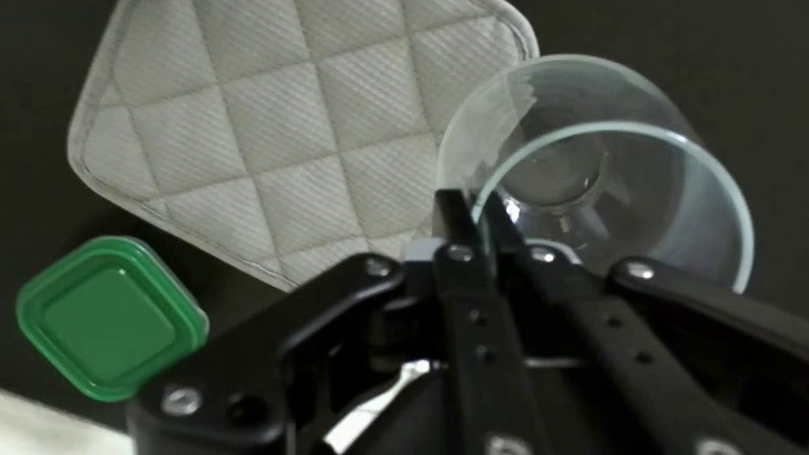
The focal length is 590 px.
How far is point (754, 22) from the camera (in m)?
0.31
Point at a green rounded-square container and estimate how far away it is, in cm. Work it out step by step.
Position in the image: (112, 319)
Edge pixels: (49, 361), (171, 273)
Apparent span = √((171 - 49)² + (361 - 273)²) = 150 px
Actual span ≈ 8.8 cm
Distance from the camera = focal length · actual span / apparent span = 590 · 8.8 / 150 = 34.6 cm
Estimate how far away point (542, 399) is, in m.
0.09
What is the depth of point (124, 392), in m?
0.35
